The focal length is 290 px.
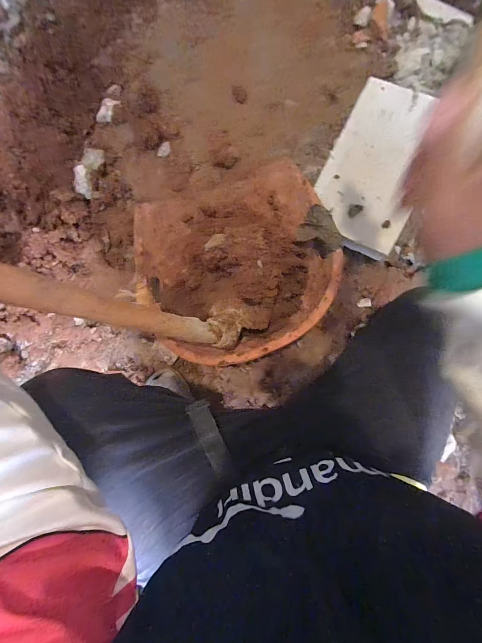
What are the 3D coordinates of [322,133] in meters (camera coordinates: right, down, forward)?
(0.196, -0.452, 0.709)

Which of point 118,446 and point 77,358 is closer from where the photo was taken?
point 118,446

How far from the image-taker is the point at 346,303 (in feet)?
2.389

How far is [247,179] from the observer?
696mm

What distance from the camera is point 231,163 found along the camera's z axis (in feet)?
2.310

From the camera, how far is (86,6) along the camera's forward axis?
32.42 inches

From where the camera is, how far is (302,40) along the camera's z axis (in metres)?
0.718

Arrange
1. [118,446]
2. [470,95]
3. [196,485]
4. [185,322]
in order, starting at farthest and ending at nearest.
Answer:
[185,322] → [196,485] → [118,446] → [470,95]

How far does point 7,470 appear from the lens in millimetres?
206

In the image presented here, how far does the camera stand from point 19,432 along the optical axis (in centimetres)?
22.2

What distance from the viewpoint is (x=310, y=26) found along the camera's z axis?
0.721 m

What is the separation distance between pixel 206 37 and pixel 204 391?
85.3cm

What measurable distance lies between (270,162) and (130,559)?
743 millimetres

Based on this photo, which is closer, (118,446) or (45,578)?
(45,578)

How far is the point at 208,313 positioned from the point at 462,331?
46.4 centimetres

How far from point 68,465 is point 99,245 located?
584mm

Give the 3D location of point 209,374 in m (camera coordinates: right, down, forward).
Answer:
(-0.074, 0.124, 0.695)

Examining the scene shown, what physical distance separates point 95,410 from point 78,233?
0.537 m

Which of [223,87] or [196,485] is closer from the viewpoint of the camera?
[196,485]

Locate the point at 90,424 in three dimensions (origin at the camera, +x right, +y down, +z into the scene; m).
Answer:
(-0.151, 0.103, 0.295)

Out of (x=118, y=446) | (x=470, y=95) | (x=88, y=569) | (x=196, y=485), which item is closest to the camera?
(x=470, y=95)

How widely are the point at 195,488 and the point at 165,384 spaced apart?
0.354 meters

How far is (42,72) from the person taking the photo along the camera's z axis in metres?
0.790
